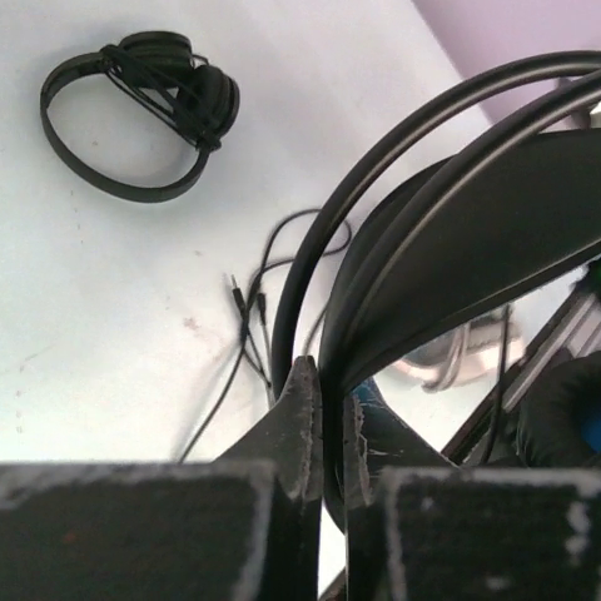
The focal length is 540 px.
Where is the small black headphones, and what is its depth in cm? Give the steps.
Pixel: (165, 75)
Edge pixels: (79, 176), (192, 52)
Size in pixels = √((192 − 79)² + (176 − 52)²) = 168 px
Actual size ≈ 16.0 cm
Depth = focal length × actual size / size in pixels = 540 × 16.0 / 168 = 51.4 cm
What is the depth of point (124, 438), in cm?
43.4
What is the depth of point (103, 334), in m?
0.449
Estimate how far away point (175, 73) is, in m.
0.505
